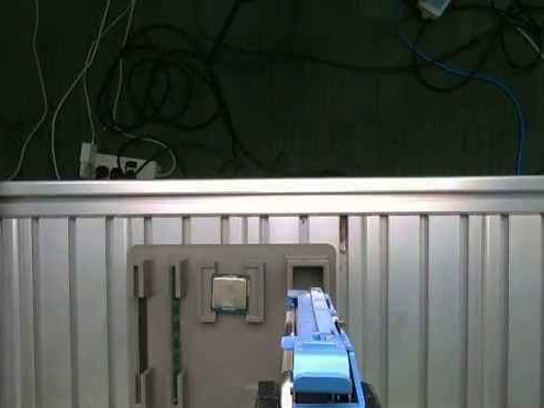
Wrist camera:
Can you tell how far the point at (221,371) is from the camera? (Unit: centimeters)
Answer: The depth is 42.6 centimeters.
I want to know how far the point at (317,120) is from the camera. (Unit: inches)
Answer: Depth: 50.6 inches.
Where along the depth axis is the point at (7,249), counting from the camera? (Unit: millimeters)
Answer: About 456 millimeters.
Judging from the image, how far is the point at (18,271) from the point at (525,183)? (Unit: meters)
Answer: 0.526 meters
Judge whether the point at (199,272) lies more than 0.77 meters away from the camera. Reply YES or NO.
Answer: NO.
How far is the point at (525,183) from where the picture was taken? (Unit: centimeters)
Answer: Around 42.1 centimeters.
